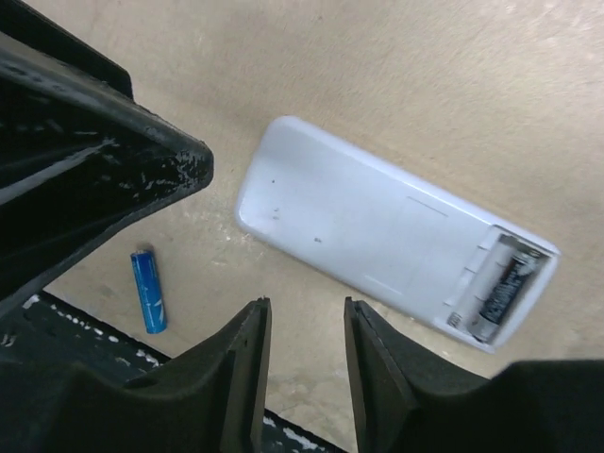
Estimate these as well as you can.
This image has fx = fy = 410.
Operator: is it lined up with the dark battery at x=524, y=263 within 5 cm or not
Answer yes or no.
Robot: no
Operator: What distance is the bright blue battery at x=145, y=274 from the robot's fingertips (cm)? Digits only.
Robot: 10.0
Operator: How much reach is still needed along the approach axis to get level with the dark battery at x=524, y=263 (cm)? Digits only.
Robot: 2.1
